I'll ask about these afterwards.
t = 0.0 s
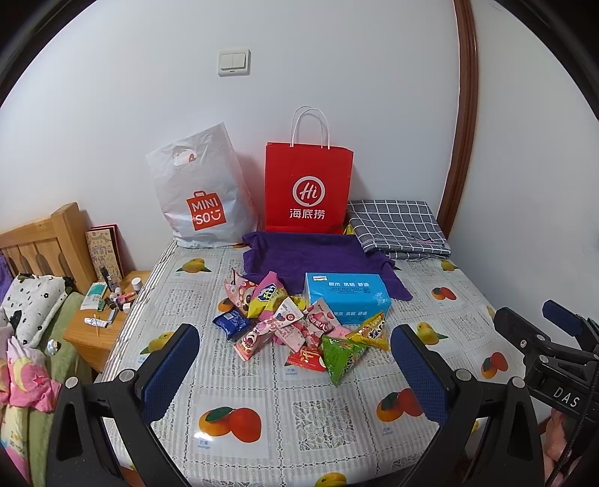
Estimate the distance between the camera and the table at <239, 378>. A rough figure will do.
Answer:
302 mm
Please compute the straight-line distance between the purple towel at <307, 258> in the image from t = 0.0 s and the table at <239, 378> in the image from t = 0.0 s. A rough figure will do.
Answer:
357 mm
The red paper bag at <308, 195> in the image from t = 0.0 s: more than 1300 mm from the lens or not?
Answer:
no
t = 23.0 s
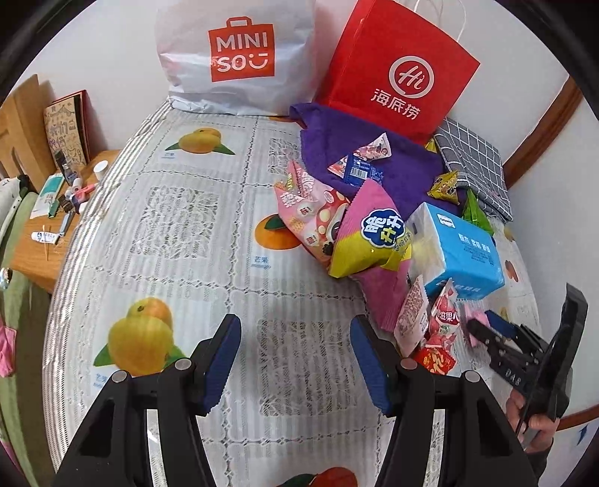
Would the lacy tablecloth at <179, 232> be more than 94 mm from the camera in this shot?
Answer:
yes
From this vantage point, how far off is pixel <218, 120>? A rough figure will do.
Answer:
284 mm
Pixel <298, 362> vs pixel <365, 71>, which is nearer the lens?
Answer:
pixel <298, 362>
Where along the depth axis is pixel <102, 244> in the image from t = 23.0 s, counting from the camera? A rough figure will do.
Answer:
158 mm
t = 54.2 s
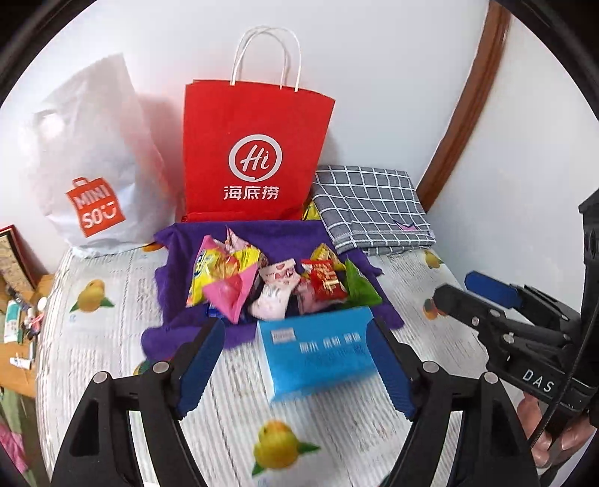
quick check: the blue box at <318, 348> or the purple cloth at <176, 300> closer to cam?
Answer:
the blue box
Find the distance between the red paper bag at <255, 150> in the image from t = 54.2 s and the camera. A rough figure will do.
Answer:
320 mm
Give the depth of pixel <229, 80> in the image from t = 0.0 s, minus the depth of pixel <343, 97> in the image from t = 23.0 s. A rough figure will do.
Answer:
166 mm
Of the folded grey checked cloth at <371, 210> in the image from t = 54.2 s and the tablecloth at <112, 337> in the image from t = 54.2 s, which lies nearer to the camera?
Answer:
the tablecloth
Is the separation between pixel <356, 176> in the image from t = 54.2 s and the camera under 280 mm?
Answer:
no
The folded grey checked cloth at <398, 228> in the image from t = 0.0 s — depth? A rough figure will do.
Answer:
673 mm
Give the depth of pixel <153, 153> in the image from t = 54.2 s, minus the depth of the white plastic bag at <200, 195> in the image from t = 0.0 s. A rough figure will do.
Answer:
-230 mm
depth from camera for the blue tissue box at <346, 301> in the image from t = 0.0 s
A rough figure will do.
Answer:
387 mm
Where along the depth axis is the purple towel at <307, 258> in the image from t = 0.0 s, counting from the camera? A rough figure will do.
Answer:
588 mm
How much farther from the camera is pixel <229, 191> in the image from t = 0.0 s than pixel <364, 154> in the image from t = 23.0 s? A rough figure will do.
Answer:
241 mm
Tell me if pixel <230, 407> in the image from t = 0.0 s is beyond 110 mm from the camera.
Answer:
yes
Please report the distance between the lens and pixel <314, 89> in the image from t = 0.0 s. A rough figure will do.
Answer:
521 mm
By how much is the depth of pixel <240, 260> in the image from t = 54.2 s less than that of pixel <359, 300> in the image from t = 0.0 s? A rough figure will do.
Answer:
89 mm
